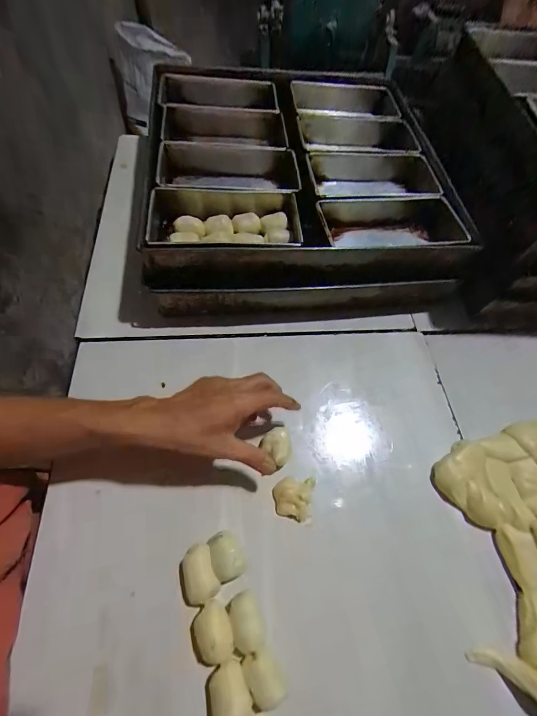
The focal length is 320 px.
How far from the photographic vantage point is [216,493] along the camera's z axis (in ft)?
1.377

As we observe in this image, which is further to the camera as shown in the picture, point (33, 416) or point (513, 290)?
point (513, 290)

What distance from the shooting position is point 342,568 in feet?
1.299

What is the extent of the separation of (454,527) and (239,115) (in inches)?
27.21

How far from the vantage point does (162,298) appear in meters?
0.451

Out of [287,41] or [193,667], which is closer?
[193,667]

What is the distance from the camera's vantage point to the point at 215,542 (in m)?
0.324

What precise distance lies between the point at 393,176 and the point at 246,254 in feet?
1.155

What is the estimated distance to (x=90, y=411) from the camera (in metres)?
0.297

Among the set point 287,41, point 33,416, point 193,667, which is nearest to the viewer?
point 33,416

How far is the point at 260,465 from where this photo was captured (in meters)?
0.337

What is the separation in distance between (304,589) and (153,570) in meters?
0.179

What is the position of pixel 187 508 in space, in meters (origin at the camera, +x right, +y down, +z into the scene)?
(-0.102, 0.191, 0.409)

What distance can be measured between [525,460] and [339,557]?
25.7 centimetres

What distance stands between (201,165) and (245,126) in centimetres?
12.8

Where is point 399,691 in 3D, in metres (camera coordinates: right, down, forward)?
(0.128, 0.326, 0.316)

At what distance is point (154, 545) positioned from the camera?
0.388 m

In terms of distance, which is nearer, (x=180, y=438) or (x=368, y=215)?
(x=180, y=438)

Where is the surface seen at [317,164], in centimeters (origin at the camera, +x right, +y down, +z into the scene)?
(8.0, -31.3, 52.3)

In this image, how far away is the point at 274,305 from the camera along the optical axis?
466 mm

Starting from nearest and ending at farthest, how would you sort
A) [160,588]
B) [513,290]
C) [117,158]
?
[160,588] → [513,290] → [117,158]

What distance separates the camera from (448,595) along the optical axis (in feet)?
1.175

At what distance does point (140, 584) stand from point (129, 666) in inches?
2.69
